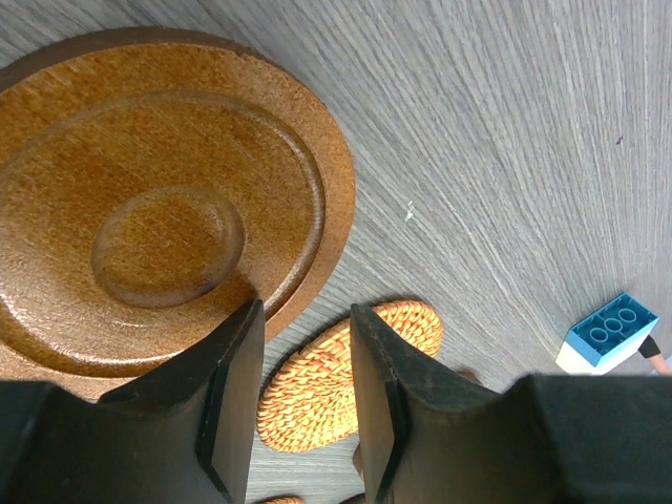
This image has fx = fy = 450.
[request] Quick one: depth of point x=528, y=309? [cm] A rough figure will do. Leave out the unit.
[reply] 31
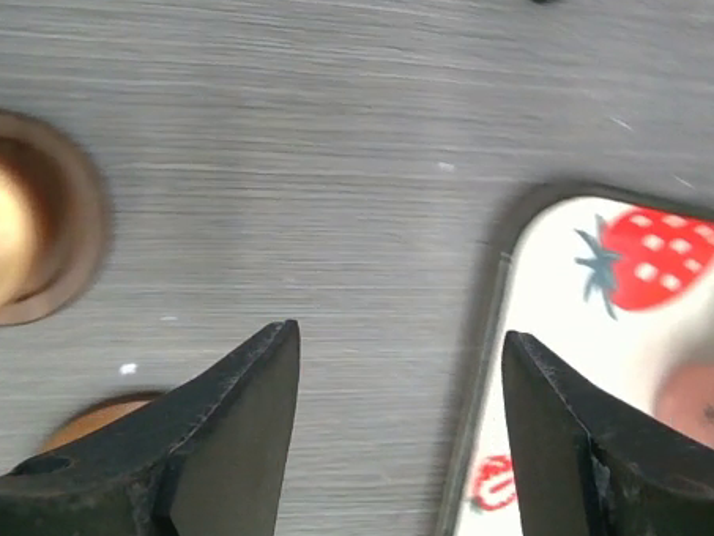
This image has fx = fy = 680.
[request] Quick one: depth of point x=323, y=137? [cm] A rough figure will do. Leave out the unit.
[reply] 32
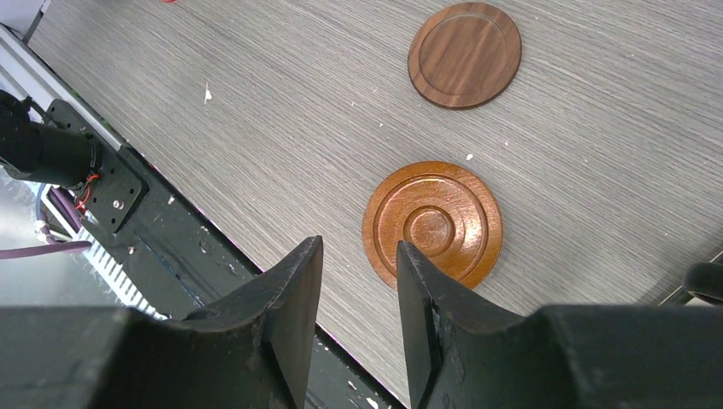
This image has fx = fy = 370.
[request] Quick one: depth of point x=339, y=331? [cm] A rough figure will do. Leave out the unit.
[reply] 32
